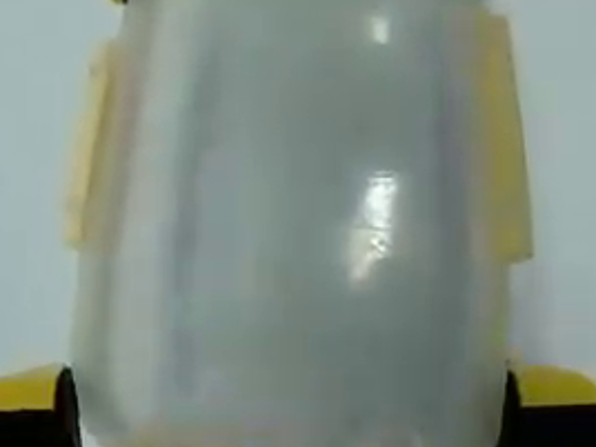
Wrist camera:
What's the camera depth reading for the spot at (405, 101)? Reply in plain English. In this image, the depth of the spot at (405, 101) is roughly 15.5 centimeters.
Between the spot at (572, 350) and the spot at (592, 216), how far is it? Reply in plain English. A string stretched from the spot at (592, 216) to the spot at (572, 350) would measure 5.3 centimeters.
For this image, determine the depth of the spot at (541, 256). Reply in plain English. The depth of the spot at (541, 256) is 16.4 centimeters.
Distance from camera to the spot at (574, 83): does it exceed 8 centimeters? Yep
Say which is nearer to the lens: the spot at (58, 183) or the spot at (592, 216). Reply in plain English. When the spot at (58, 183) and the spot at (592, 216) are compared by distance to the camera, the closer is the spot at (592, 216).
Report the depth value at the spot at (172, 165). Reply in plain English. The camera is separated from the spot at (172, 165) by 16.3 centimeters.
Camera distance of the spot at (572, 350)? Reply in plain English. The z-distance from the camera to the spot at (572, 350) is 15.6 centimeters.
What is the Euclidean distance between the spot at (405, 101) and the spot at (172, 165)? Reply in plain English. The spot at (405, 101) and the spot at (172, 165) are 8.5 centimeters apart.
